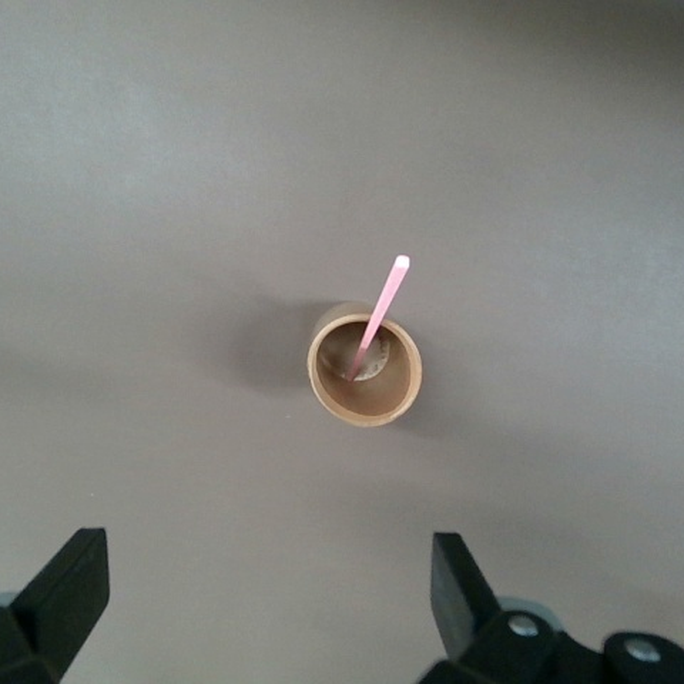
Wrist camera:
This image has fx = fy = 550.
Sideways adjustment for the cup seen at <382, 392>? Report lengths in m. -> From here, 0.072 m right.
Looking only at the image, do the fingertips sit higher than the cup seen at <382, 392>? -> No.
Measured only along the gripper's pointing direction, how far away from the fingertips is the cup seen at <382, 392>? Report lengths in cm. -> That'd be 28.8 cm.
